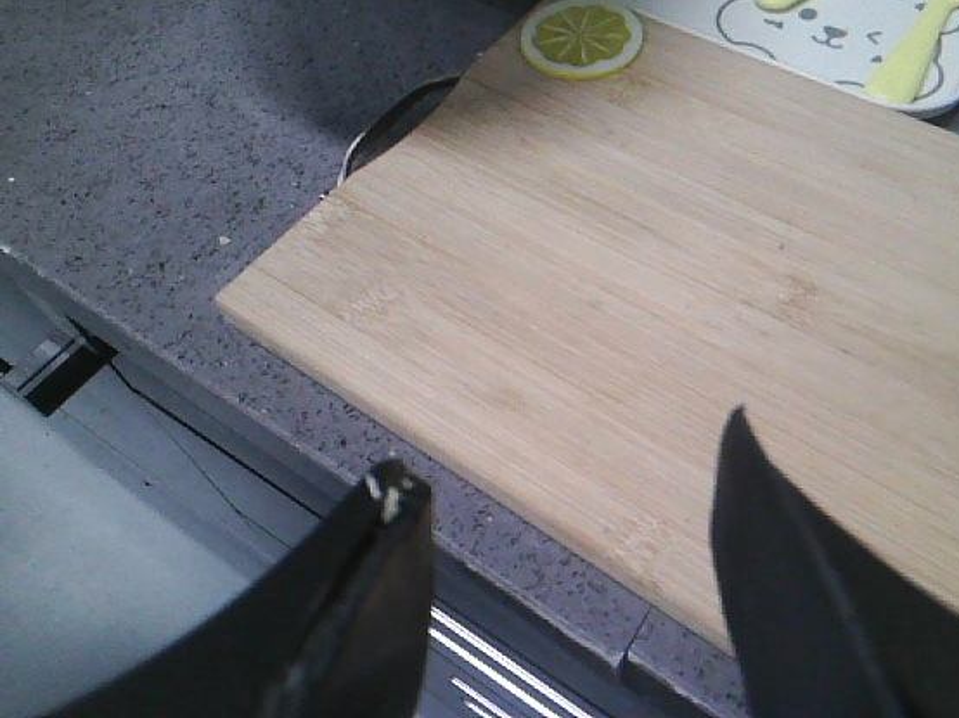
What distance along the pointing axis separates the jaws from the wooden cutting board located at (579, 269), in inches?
8.5

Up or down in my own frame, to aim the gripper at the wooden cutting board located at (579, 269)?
down

